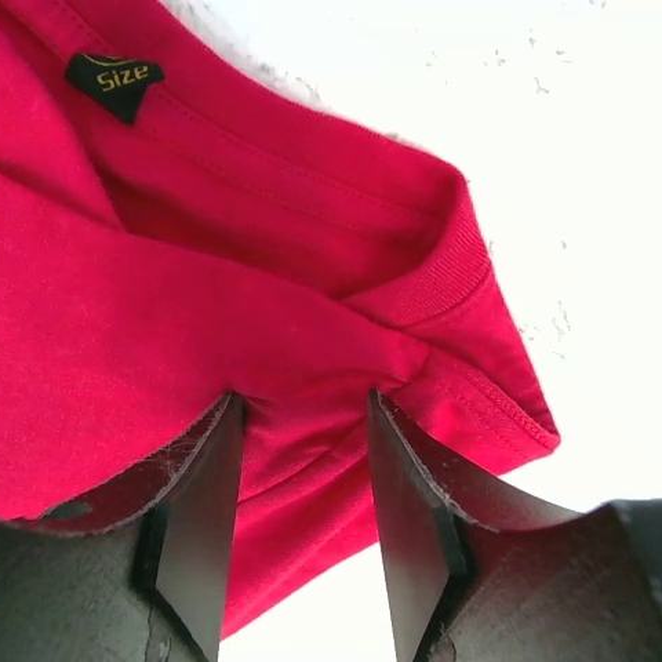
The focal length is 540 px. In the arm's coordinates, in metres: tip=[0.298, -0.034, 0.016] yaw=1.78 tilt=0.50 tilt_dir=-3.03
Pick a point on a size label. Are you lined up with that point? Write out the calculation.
Size label: at (113, 69)
Where the gripper would land: (303, 407)
Error right in the image ≈ -0.041 m
Error up in the image ≈ 0.085 m
Image right, in the arm's axes = (cos(yaw), sin(yaw)) = (cos(1.78), sin(1.78)) = (-0.208, 0.978)
Image up, in the arm's axes = (-sin(yaw), cos(yaw)) = (-0.978, -0.208)
Move = error right × image right + error up × image up = -0.041 × (-0.208, 0.978) + 0.085 × (-0.978, -0.208) = (-0.075, -0.058) m
Target = tip + move = (0.298, -0.034) + (-0.075, -0.058) = (0.223, -0.092) m
Distance to move = √((-0.075)² + (-0.058)²) = 0.095 m
Lined up (within 0.02 m)? 0.095 ≥ 0.02, so no
